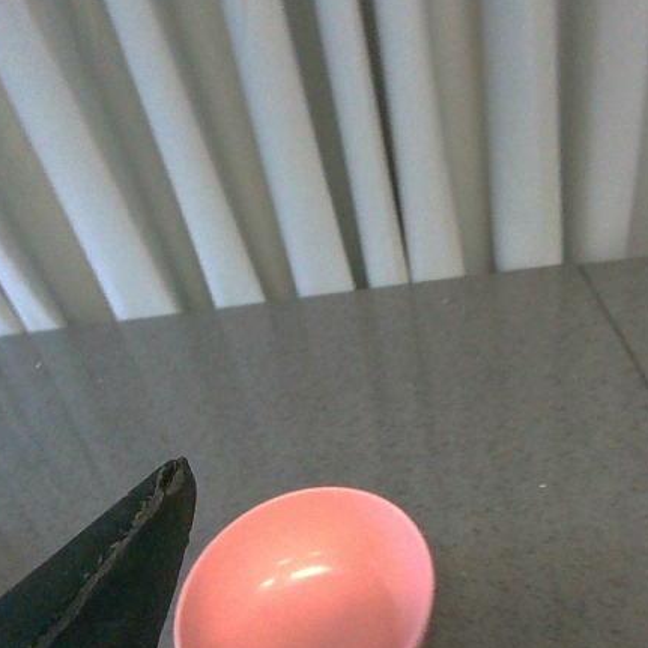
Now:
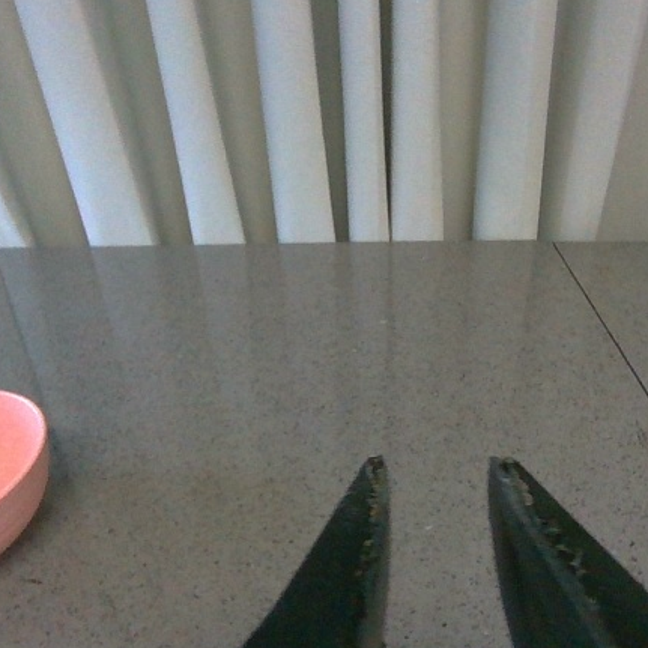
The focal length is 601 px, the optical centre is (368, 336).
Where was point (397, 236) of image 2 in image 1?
[417, 277]
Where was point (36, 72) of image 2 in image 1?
[43, 165]
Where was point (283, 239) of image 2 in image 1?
[302, 293]
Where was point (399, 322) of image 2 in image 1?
[422, 385]
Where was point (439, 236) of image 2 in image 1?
[460, 272]
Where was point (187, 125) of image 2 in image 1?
[192, 197]
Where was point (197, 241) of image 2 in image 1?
[219, 305]
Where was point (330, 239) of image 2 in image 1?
[349, 288]
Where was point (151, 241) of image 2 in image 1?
[175, 309]
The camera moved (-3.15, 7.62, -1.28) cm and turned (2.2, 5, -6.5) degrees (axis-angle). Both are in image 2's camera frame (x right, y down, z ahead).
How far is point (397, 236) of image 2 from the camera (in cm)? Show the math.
In image 1: (417, 277)
Lens distortion: small
Corrected for the turn = (417, 277) rotated by (-2.2, -5, 6.5) degrees = (369, 303)
Disparity in y = 303 − 236 = 67 px
Pixels from centre = 303 − 336 = -33 px
Depth = (focal length × move down − pixels from centre × move ahead) / disparity = (601 × 7.62 − (-33) × (-1.28)) / 67 = (4579.62 − 42.24) / 67 = 4537.38 / 67 = 67.7 cm
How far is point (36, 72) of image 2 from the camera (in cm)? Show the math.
In image 1: (43, 165)
Lens distortion: small
Corrected for the turn = (43, 165) rotated by (-2.2, -5, 6.5) degrees = (-2, 142)
Disparity in y = 142 − 72 = 70 px
Pixels from centre = 142 − 336 = -194 px
Depth = (focal length × move down − pixels from centre × move ahead) / disparity = (601 × 7.62 − (-194) × (-1.28)) / 70 = (4579.62 − 248.32) / 70 = 4331.3 / 70 = 61.9 cm
